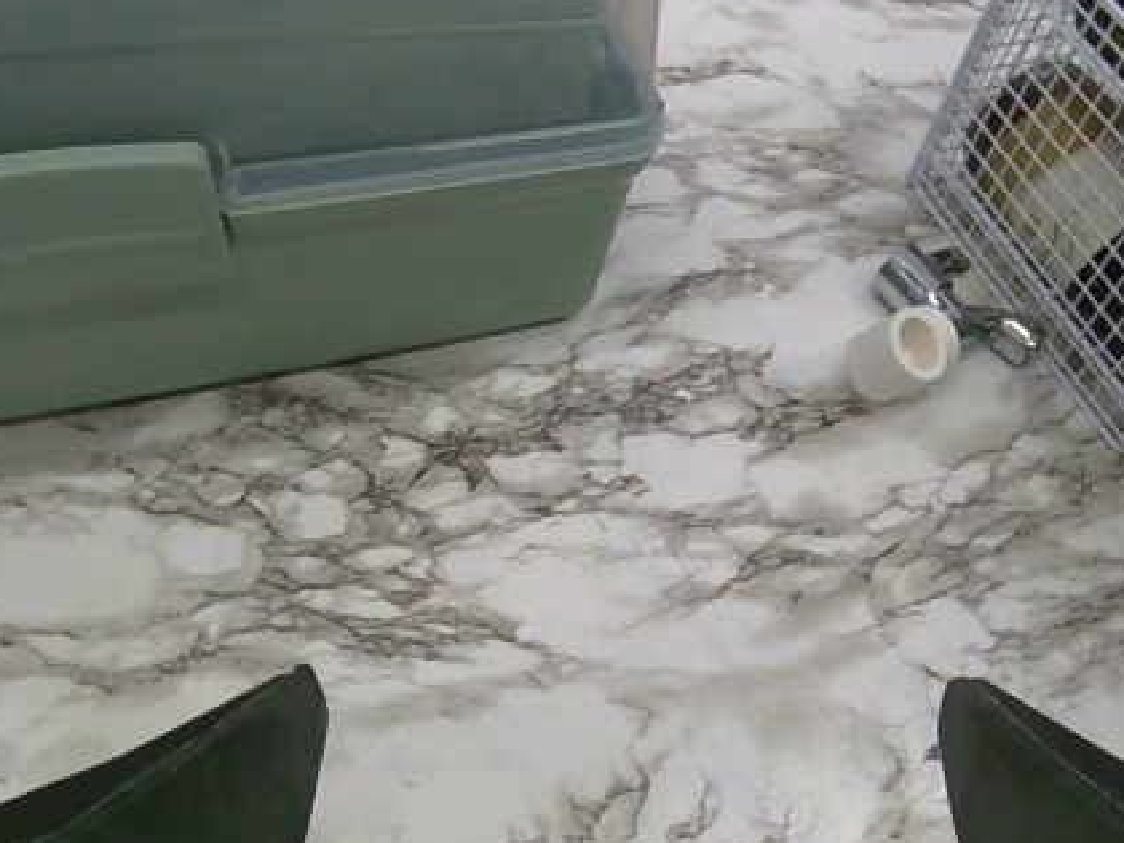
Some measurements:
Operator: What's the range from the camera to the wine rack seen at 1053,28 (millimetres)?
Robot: 478 mm.
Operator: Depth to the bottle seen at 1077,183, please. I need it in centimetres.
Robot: 50.8 cm.
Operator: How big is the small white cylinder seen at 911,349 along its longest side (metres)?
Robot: 0.055 m.
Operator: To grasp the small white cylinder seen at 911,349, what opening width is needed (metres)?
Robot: 0.034 m.
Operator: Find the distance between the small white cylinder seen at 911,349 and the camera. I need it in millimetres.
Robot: 478 mm.
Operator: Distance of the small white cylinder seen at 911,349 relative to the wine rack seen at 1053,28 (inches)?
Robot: 6.4 in.
